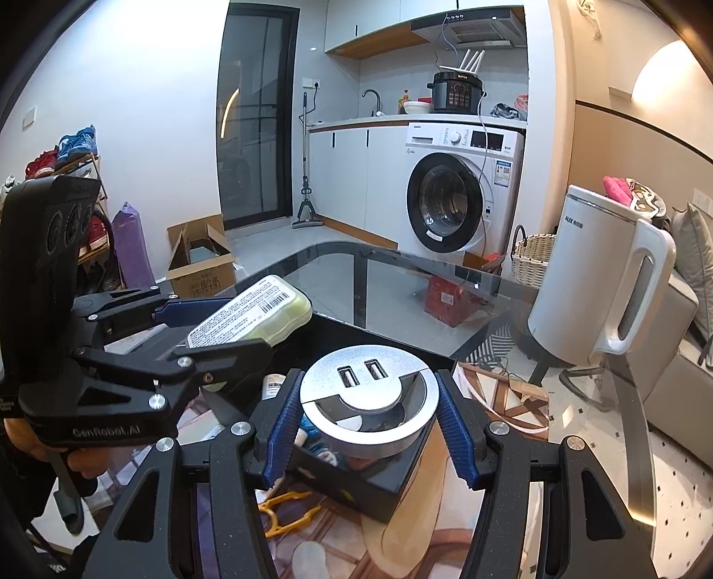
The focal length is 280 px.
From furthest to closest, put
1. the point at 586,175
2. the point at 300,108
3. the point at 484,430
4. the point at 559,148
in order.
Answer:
the point at 300,108, the point at 586,175, the point at 559,148, the point at 484,430

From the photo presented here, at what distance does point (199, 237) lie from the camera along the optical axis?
1.203 metres

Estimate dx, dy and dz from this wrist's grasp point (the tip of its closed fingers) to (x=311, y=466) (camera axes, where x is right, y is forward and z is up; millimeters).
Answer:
(-36, 14, -58)

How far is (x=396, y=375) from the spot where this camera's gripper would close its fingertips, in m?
0.020

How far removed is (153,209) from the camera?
40.23 inches

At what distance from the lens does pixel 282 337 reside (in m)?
0.148

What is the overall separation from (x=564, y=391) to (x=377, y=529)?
95.5cm

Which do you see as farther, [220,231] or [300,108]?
[300,108]

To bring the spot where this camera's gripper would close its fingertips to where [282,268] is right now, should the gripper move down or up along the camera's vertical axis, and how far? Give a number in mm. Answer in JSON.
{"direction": "up", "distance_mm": 121}

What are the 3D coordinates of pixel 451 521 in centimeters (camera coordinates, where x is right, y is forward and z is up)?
(6.1, 15.2, -16.0)

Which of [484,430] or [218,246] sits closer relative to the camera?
[484,430]

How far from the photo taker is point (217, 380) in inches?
4.43

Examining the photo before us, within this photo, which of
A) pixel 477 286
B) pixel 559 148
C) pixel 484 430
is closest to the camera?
pixel 484 430

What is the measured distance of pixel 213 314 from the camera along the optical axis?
0.160 meters

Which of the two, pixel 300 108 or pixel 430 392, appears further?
pixel 300 108

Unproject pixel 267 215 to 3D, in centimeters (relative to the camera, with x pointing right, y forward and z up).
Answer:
(-89.1, 216.7, 80.9)

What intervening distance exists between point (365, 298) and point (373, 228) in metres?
1.296

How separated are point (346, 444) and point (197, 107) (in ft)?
5.312

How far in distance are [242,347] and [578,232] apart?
35.8 cm

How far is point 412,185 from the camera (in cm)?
128.1

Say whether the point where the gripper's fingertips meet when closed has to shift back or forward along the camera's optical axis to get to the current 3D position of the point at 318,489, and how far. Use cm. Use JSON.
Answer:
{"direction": "forward", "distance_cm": 3.8}

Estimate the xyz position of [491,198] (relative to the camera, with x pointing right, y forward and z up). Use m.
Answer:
(0.525, 1.030, 0.474)

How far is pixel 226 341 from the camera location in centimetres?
13.6

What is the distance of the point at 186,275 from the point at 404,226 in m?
1.219

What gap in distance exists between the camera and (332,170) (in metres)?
1.911

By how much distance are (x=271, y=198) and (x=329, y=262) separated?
1.855 metres

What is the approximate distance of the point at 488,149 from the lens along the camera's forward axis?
3.059 ft
